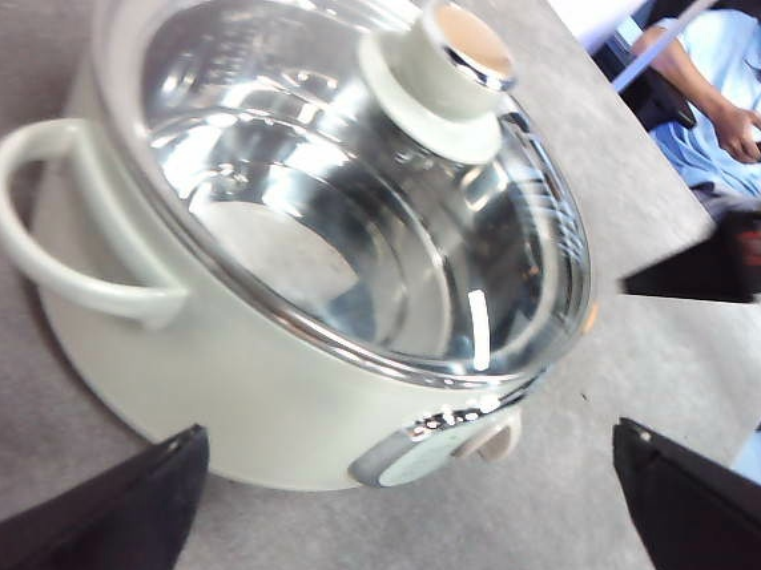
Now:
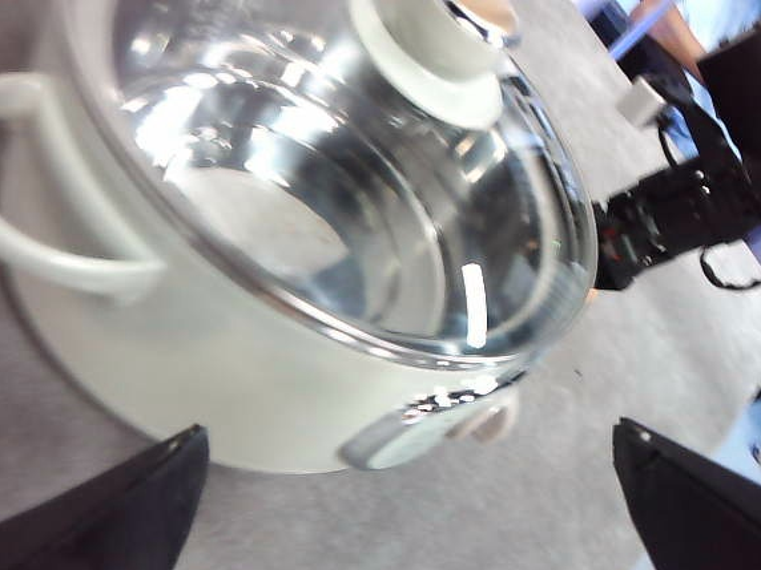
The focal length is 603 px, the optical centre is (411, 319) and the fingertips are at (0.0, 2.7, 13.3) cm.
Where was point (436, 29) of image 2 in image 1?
[437, 73]
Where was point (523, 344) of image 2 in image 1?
[525, 365]
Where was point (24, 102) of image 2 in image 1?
[61, 145]
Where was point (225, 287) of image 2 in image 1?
[243, 311]
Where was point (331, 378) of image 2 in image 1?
[342, 396]
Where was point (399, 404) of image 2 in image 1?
[407, 422]
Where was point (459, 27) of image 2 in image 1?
[459, 72]
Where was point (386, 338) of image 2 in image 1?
[395, 358]
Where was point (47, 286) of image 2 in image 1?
[79, 309]
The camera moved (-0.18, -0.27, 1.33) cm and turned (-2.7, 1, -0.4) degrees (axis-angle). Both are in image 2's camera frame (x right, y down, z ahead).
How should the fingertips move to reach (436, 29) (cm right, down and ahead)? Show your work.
In image 1: (437, 73)
Lens distortion: small, but the point shifts too little to triangulate reliably
Depth by eye ≈ 20.8 cm
Right of the camera = (x − centre x) × depth ÷ focal length = (436 − 411) × 20.8 ÷ 603 = 0.9 cm
Down from the camera = (y − centre y) × depth ÷ focal length = (29 − 319) × 20.8 ÷ 603 = -10.0 cm
Offset = (right, down, depth) − fingertips = (0.9, -10.0, 20.8) − (0.0, 2.7, 13.3) = (0.9, -12.7, 7.5) cm
Between the fingers? no
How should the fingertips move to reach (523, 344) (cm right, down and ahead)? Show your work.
In image 1: (525, 365)
Lens distortion: small
With the camera's turn undone = (525, 365) rotated by (2.7, -1, 0.4) degrees = (514, 337)
Parallax in x = 514 − 523 = -9 px, too small to triangulate
Depth by eye ≈ 23.7 cm
Right of the camera = (x − centre x) × depth ÷ focal length = (523 − 411) × 23.7 ÷ 603 = 4.4 cm
Down from the camera = (y − centre y) × depth ÷ focal length = (344 − 319) × 23.7 ÷ 603 = 1.0 cm
Offset = (right, down, depth) − fingertips = (4.4, 1.0, 23.7) − (0.0, 2.7, 13.3) = (4.4, -1.7, 10.4) cm
Between the fingers? no
